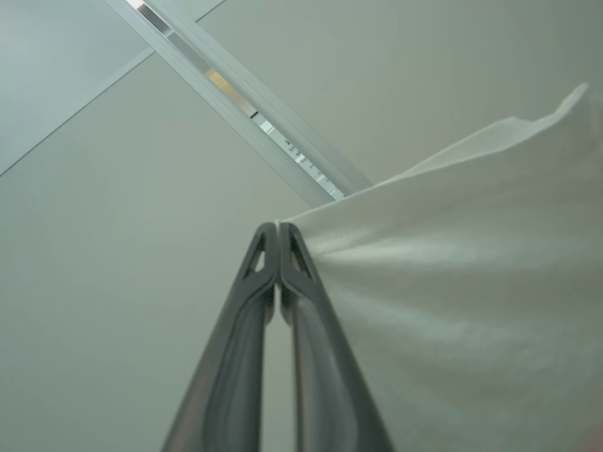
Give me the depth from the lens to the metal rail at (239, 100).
Somewhere near 471mm.
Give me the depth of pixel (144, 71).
Somewhere near 487mm.
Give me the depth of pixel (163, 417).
Somewhere near 370mm.
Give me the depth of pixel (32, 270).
Somewhere near 397mm.
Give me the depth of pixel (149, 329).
Somewhere near 385mm.
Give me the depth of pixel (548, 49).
Somewhere near 479mm.
